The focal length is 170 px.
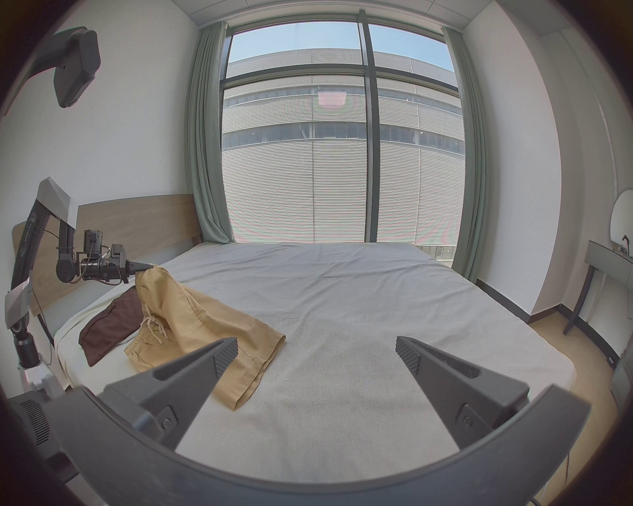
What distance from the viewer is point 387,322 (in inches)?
19.12

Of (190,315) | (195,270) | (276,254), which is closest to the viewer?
(190,315)

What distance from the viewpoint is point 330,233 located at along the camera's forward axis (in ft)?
5.210

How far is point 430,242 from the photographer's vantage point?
1.460 metres

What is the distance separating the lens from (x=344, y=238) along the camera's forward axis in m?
1.602

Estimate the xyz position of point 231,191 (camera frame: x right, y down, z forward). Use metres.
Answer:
(-0.796, -0.574, 1.454)

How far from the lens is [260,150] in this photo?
1365 mm

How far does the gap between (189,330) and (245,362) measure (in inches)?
6.15

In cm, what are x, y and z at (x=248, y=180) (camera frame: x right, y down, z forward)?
(-62.3, -66.6, 143.4)

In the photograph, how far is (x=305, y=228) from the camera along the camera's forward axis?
1572mm

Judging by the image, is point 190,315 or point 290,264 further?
point 290,264

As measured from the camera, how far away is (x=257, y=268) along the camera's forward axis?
36.15 inches

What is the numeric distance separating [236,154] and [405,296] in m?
1.715

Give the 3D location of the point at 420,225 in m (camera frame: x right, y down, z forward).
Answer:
(0.967, -0.252, 1.425)

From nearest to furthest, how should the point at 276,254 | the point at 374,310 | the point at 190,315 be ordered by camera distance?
the point at 190,315 → the point at 374,310 → the point at 276,254

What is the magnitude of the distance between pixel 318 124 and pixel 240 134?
72.3 centimetres

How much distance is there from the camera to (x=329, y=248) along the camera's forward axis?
1.291 metres

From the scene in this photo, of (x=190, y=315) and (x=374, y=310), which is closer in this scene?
(x=190, y=315)

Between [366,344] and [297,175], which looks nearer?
[366,344]

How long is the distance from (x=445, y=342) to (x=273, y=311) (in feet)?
1.779

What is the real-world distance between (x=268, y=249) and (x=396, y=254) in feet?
3.095

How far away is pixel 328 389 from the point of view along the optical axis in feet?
0.963

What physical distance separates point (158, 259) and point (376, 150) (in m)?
1.904
